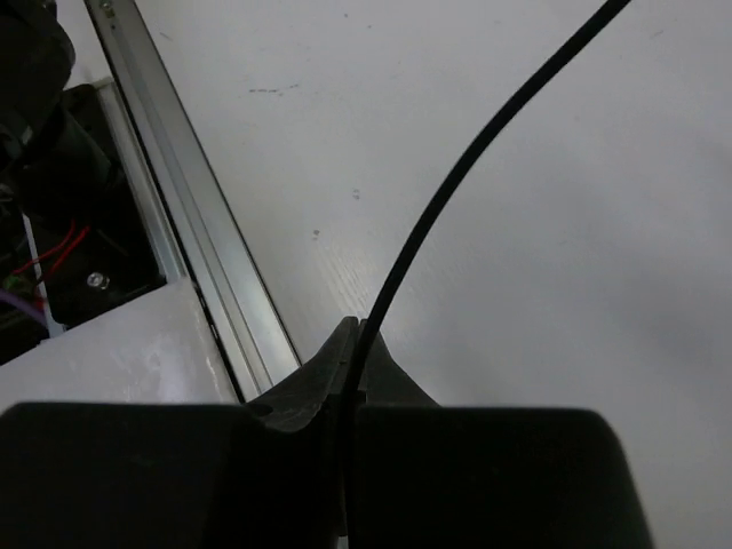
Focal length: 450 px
Seen from the camera, the surface at (x=363, y=74) lies at a depth of 36.4 cm.
The segment joining the surface at (x=277, y=318) and the surface at (x=88, y=88) has a length of 25.8 cm.
The real-world distance between the surface at (x=382, y=172) and the surface at (x=47, y=289) is approximately 23.6 cm.
Subtracting the depth of the surface at (x=277, y=318) from that of the surface at (x=88, y=88) gives 7.7 cm.
The z-distance from the camera to the surface at (x=515, y=135) is 33.4 cm.
